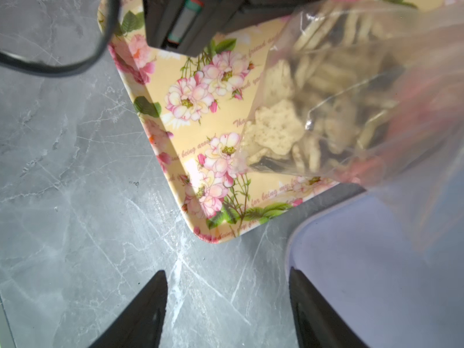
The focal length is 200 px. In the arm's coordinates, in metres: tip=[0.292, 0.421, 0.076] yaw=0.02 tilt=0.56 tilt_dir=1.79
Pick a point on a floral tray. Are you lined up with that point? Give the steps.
Floral tray: at (212, 120)
Where the gripper would land: (239, 246)
Gap right in the picture ≈ -0.021 m
Gap up in the picture ≈ 0.092 m
Picture right, in the arm's axes = (cos(yaw), sin(yaw)) = (cos(0.02), sin(0.02)) = (1.000, 0.020)
Picture up, in the arm's axes = (-sin(yaw), cos(yaw)) = (-0.020, 1.000)
Move = gap right × picture right + gap up × picture up = -0.021 × (1.000, 0.020) + 0.092 × (-0.020, 1.000) = (-0.023, 0.092) m
New position = tip + move = (0.292, 0.421) + (-0.023, 0.092) = (0.269, 0.513) m
Distance to move = √((-0.023)² + 0.092²) = 0.095 m
Lined up (within 0.02 m)? 0.095 ≥ 0.02, so no
